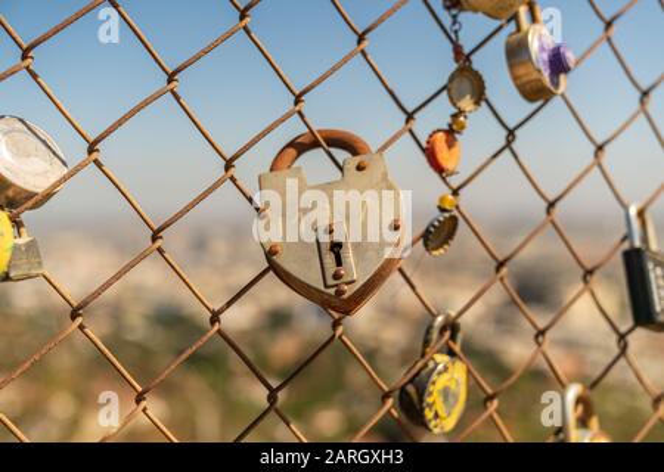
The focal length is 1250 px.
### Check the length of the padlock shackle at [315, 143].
2.1 in

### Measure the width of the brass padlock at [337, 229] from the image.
3.2 in

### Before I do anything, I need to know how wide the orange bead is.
0.8 in

